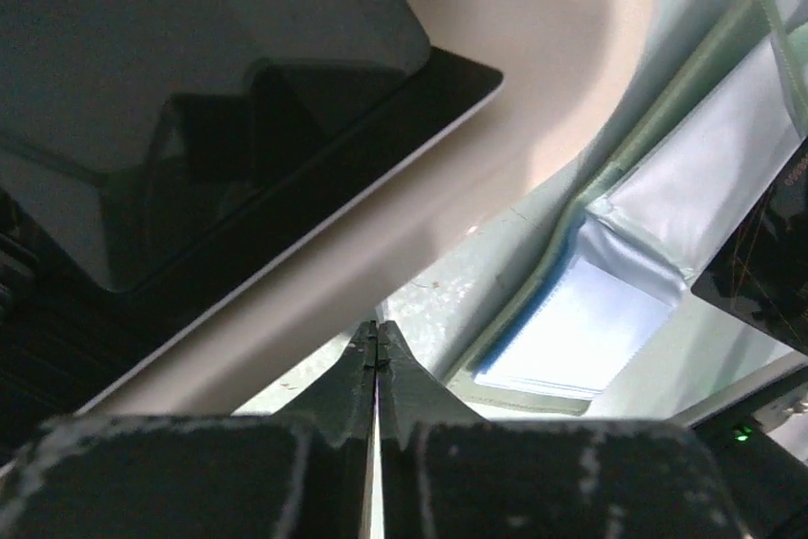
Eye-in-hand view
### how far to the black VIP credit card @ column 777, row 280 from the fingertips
16.9 centimeters.

